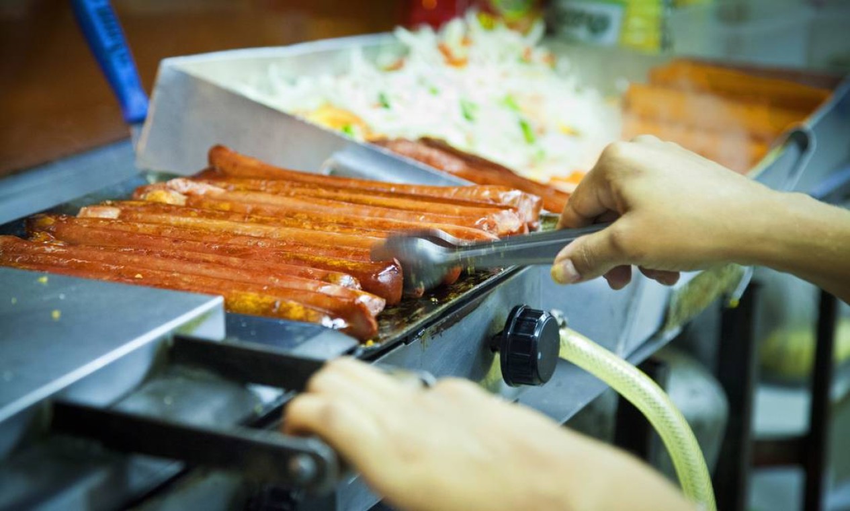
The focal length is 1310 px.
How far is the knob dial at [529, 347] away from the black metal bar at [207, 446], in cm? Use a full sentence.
A straight line from the knob dial at [529, 347] to the black metal bar at [207, 446] would be 27.1 cm long.
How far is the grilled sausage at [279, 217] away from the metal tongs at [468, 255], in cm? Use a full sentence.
A straight line from the grilled sausage at [279, 217] to the metal tongs at [468, 255] would be 17.4 cm long.
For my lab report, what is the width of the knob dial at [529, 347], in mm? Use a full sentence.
The width across the knob dial at [529, 347] works out to 50 mm.
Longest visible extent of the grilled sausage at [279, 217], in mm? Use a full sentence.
The longest visible dimension of the grilled sausage at [279, 217] is 296 mm.
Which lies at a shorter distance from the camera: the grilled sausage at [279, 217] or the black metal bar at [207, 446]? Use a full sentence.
The grilled sausage at [279, 217] and the black metal bar at [207, 446] differ in depth, and the closer of them is the black metal bar.
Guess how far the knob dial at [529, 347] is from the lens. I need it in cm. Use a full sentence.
The knob dial at [529, 347] is at a depth of 85.3 cm.
